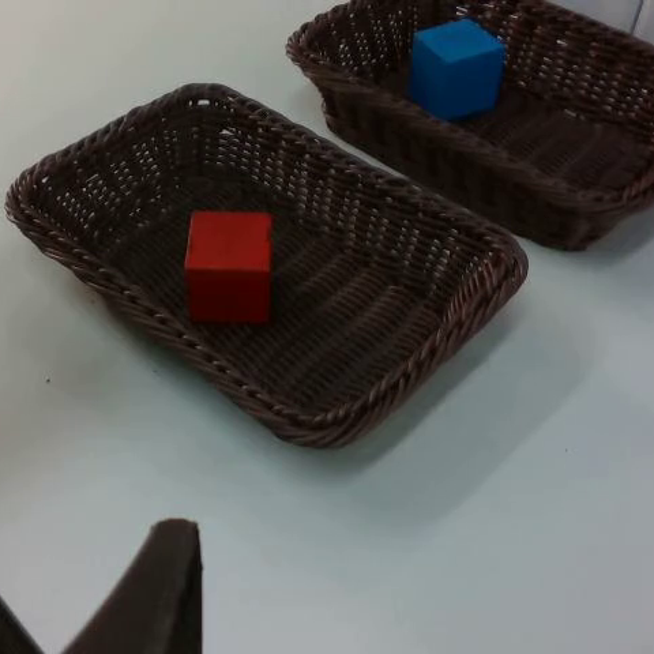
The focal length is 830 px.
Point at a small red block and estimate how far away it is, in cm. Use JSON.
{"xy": [228, 265], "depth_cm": 47.9}
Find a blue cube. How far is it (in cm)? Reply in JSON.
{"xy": [458, 67], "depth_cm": 60.3}
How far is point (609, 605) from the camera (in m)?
0.399
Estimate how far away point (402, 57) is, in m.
0.698
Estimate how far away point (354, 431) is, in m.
0.406
